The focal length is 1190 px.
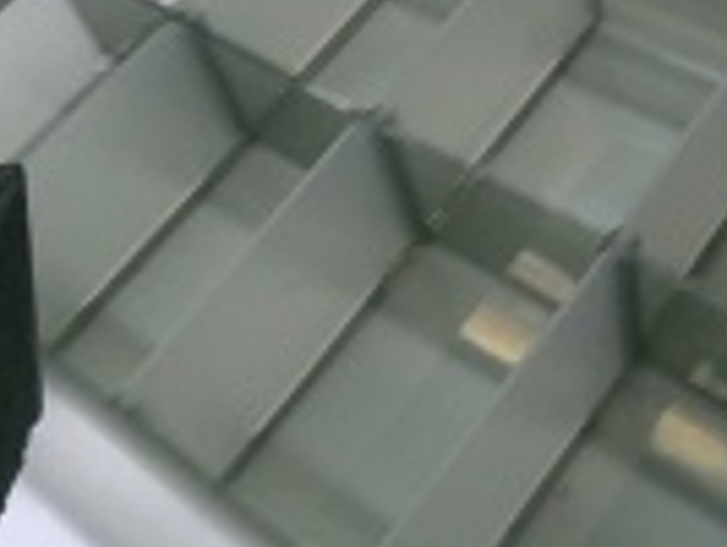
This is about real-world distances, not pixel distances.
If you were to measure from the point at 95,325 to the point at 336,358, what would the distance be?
5.2 cm

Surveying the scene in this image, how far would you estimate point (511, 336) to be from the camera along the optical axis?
22.0 cm

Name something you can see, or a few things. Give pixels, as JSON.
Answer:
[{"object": "grey see-through compartment box", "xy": [319, 292]}]

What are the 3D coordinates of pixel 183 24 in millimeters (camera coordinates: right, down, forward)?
(-34, -48, 224)

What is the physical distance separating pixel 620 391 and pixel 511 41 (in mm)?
69

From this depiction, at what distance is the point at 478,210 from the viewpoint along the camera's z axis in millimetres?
206

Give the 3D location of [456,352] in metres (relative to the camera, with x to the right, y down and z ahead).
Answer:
(0.017, 0.014, 0.221)

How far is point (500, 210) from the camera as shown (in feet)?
0.66

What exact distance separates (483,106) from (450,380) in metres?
0.05

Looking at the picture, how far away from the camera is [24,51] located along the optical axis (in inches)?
9.93

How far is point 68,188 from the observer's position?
0.731 ft

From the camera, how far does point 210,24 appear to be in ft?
0.76

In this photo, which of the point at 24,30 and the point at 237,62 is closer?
the point at 237,62

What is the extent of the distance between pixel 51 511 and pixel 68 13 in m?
0.10

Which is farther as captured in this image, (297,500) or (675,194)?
(297,500)

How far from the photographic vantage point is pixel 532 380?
0.18m

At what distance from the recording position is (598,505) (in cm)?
20.2

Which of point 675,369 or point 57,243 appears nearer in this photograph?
point 675,369
